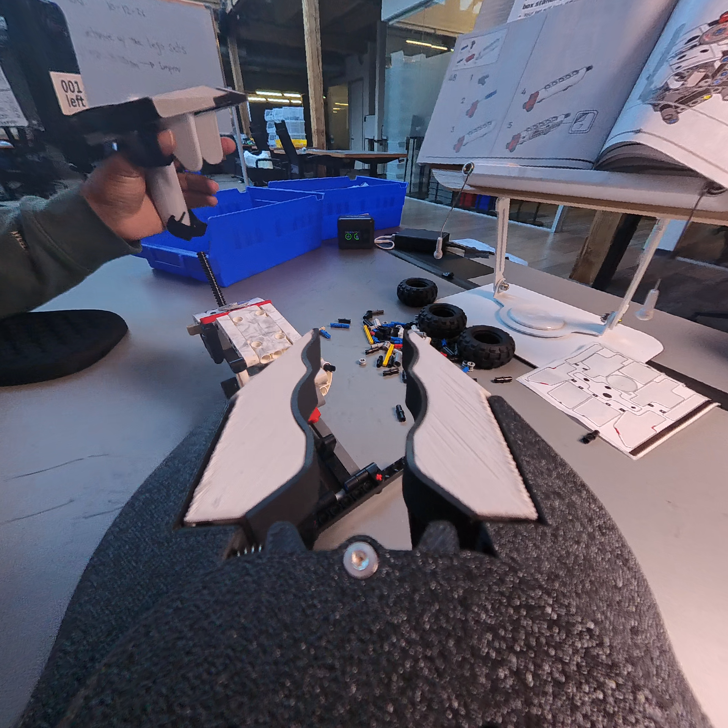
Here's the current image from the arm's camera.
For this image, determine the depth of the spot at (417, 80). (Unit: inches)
~185.3 in
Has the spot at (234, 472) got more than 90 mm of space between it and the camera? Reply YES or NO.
NO
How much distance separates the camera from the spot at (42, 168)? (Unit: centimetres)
~399.0 cm
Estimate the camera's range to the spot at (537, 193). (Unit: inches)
~11.4 in
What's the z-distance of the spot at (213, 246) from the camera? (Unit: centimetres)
~42.7 cm
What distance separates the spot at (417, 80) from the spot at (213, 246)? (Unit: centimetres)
~609.3 cm
